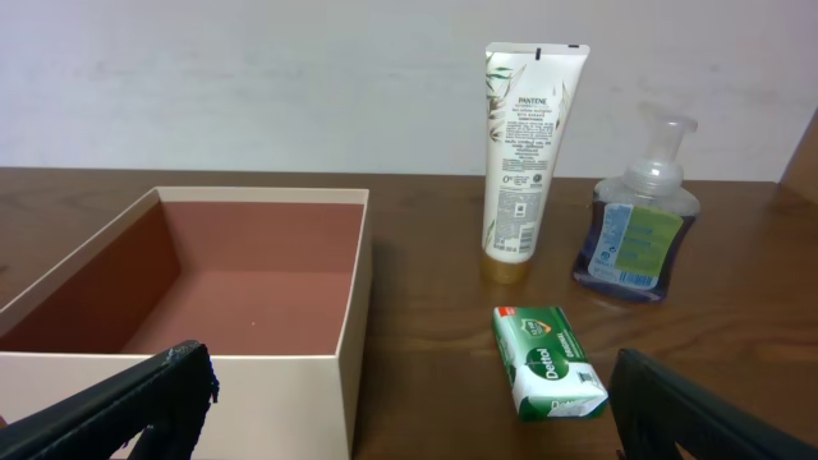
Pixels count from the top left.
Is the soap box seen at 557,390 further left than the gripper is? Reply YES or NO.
NO
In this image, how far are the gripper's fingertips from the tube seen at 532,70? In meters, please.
~0.286 m
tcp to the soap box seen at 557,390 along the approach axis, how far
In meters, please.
~0.125 m
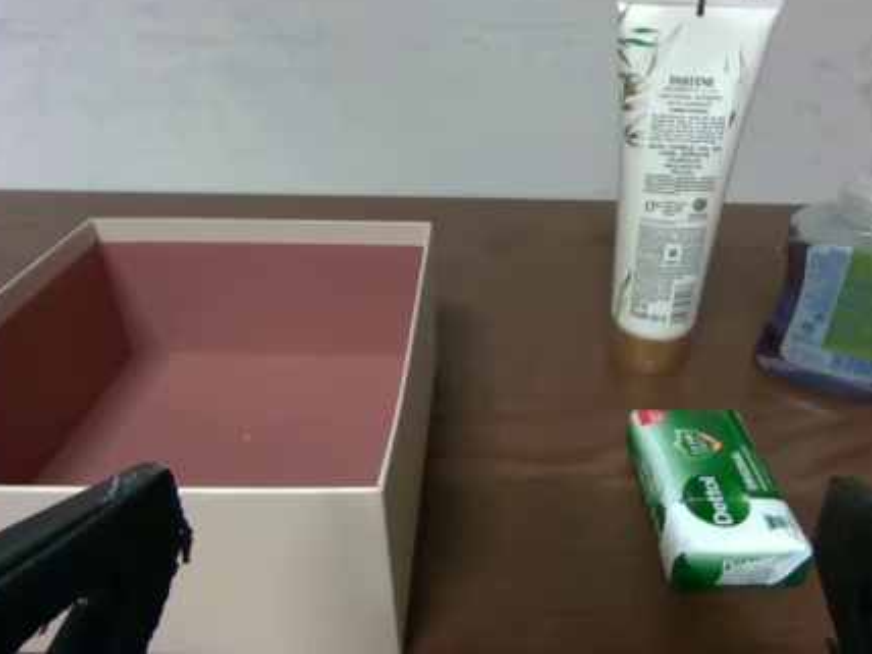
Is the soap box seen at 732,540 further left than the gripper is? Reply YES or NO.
NO
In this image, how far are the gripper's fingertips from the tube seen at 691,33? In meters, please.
~0.286 m
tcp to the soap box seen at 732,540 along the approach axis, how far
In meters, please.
~0.125 m
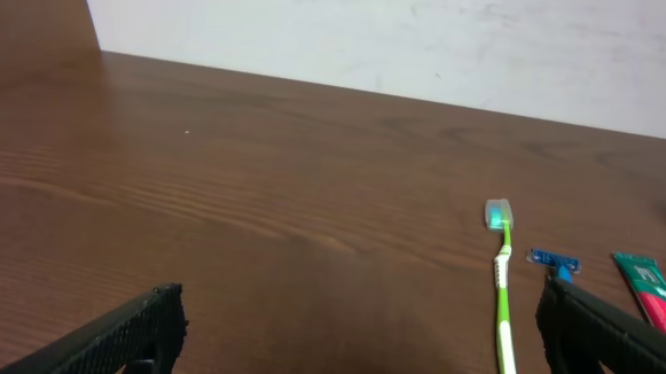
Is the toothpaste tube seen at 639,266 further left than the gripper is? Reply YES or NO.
NO
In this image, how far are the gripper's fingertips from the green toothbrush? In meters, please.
~0.299 m
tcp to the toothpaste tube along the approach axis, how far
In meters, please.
~0.179 m
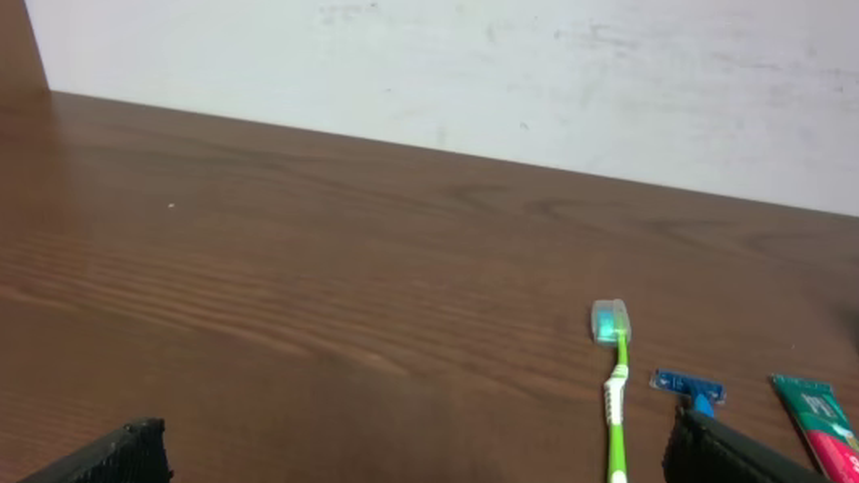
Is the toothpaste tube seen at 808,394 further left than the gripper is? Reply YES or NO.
NO
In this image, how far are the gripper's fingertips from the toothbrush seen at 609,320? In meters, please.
~0.299 m
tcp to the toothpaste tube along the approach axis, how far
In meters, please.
~0.180 m
